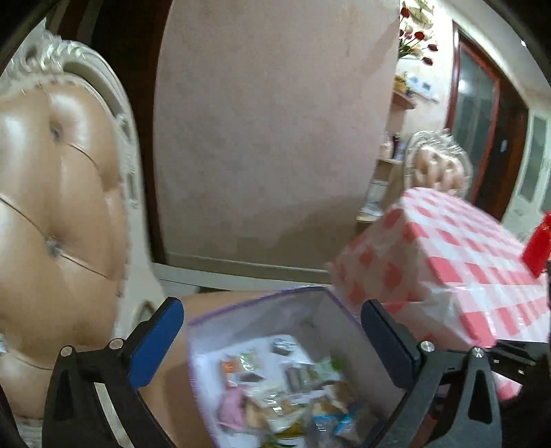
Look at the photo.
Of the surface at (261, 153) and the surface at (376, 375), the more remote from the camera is the surface at (261, 153).
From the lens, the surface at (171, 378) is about 26.8 centimeters away.
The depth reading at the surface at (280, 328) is 37.2 centimeters.
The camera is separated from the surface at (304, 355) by 34.2 centimeters.
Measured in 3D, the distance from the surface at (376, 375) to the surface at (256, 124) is 89.8 centimeters.
